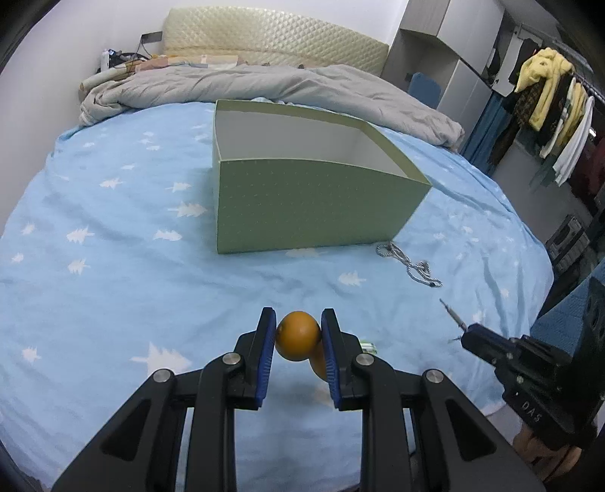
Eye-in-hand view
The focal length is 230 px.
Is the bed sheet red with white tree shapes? No, it's light blue.
From the camera's point of view, how much farther is the grey duvet at <264, 87> than the spot at <120, 369>? 44.9 centimeters
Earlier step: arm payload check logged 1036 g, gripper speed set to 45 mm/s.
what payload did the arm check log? The payload check logged 1036 g.
how far away is the open green box at <302, 197> from the camera in this shot 20.8 centimeters
Need depth of the spot at <427, 286> from the camera. 27.6 centimeters
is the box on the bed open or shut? Open
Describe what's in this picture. A gripper holds a round orange object over a bed with a light blue patterned sheet, with a box, a silver chain and a bunched-up grey cover on the bed and clothes hanging at the right.
between the point at <297, 335> and the spot at <368, 245> which is further from camera The spot at <368, 245>
